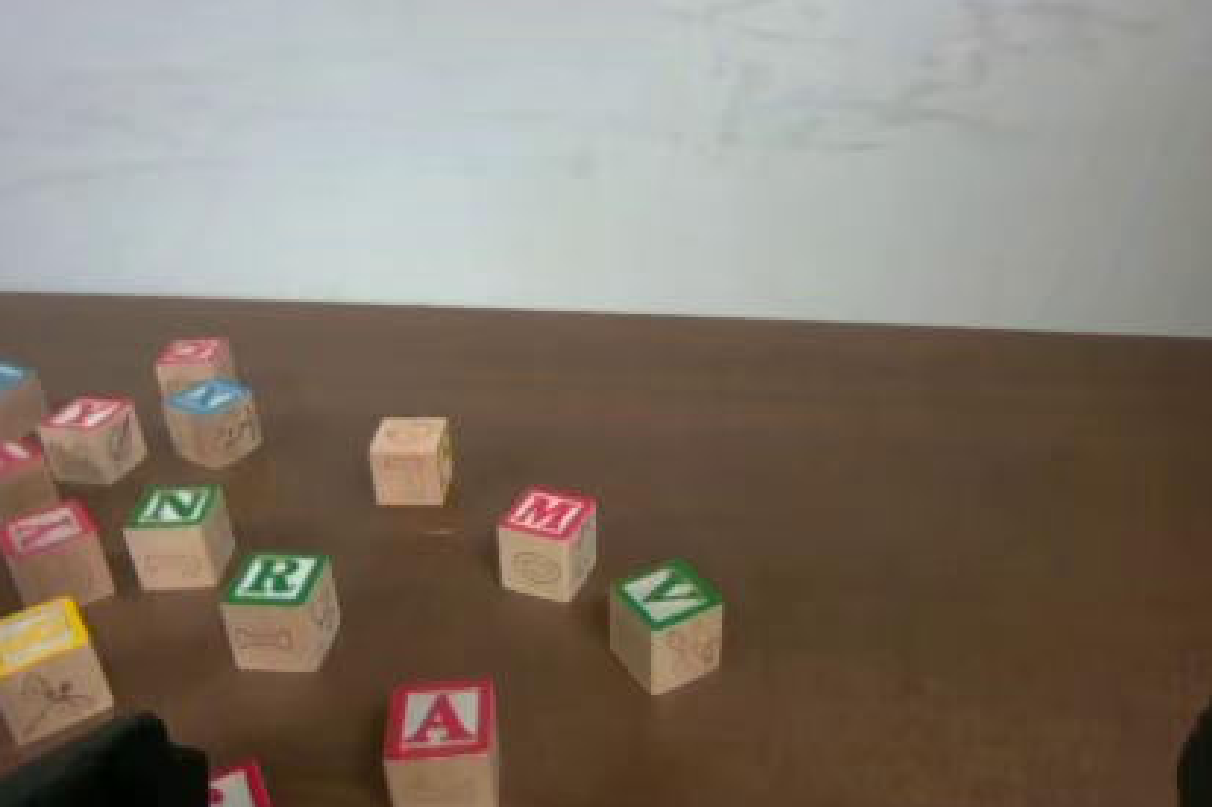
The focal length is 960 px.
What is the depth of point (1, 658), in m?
0.30
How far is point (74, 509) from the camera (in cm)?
37.4
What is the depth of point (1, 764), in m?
0.30
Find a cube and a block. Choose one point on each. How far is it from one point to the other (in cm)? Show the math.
Cube: at (667, 605), depth ≈ 32.9 cm
Block: at (438, 738), depth ≈ 27.7 cm
Gap across the image ≈ 7.4 cm
Depth gap = 32.9 - 27.7 = 5.2 cm
Straight-line distance = √(gap across the image² + depth gap²) = √(7.4² + 5.2²) = 9.0 cm
